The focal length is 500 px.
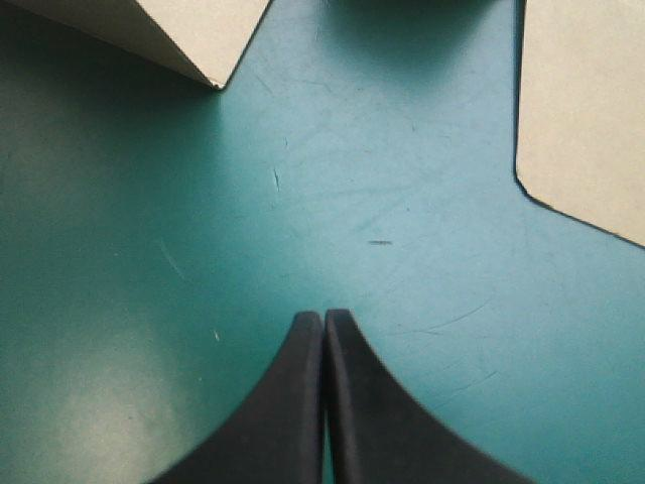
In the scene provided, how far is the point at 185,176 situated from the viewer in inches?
8.11

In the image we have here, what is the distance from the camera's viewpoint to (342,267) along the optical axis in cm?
19.8

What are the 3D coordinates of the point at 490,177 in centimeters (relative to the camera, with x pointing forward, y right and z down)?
(20.6, 7.1, -1.6)

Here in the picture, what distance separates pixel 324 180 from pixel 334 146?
1.6 centimetres

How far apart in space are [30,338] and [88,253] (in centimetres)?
3.7

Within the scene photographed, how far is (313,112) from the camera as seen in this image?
0.213m

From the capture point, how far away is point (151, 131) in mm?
211

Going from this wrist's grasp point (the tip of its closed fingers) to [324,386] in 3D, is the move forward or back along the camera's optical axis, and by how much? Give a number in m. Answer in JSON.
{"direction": "back", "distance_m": 0.022}

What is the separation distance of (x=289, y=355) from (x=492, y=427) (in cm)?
12.6

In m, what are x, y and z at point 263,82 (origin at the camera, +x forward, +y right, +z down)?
(0.216, -0.024, -0.058)

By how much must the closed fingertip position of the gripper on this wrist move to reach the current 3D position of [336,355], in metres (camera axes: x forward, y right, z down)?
(-0.027, 0.002, -0.006)

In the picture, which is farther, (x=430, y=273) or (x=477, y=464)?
(x=430, y=273)

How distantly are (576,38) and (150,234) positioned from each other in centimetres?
20.1

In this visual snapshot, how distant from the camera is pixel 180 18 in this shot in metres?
0.168

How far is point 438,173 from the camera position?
0.678 ft

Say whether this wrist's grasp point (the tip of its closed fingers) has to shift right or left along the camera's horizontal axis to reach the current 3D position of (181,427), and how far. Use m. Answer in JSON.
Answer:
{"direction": "left", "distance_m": 0.052}

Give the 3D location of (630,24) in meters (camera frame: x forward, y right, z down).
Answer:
(0.222, 0.138, -0.085)

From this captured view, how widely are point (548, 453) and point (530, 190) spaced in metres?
0.100

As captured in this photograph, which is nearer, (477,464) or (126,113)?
(477,464)

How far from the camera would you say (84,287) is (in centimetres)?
19.6

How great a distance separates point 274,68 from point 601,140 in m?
0.141

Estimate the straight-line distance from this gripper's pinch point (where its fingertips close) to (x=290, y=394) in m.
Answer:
0.040

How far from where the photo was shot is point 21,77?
8.51 inches

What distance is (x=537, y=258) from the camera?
19.9 centimetres

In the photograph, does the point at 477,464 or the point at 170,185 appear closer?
the point at 477,464
